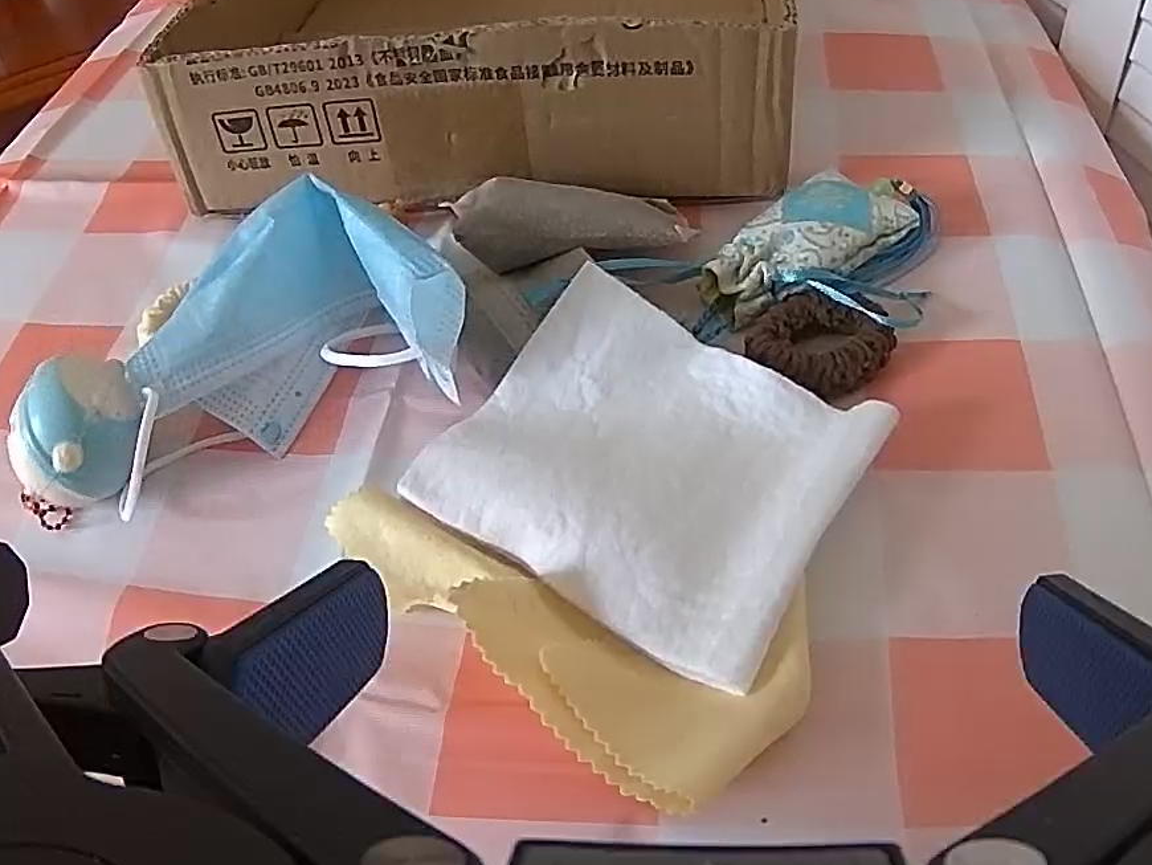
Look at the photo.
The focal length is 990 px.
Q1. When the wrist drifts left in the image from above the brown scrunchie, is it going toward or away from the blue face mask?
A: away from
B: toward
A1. B

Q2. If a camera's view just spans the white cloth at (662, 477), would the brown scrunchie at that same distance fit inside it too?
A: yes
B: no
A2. A

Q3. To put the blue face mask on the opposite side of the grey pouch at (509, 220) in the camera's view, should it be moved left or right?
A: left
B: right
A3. B

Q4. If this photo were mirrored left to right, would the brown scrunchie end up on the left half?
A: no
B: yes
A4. B

